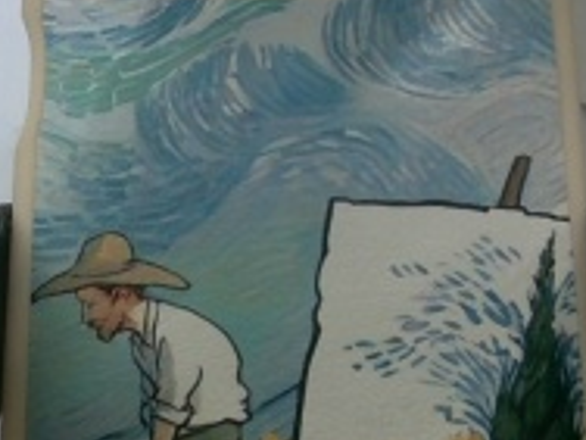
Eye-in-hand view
the point at column 126, row 185 depth:
3.1 inches.
Euclidean distance the point at column 126, row 185 to the point at column 353, row 251:
1.1 inches.
direct distance the point at column 29, row 170–the point at column 553, row 235:
2.5 inches.
the point at column 353, row 251 depth estimate:
3.1 inches.
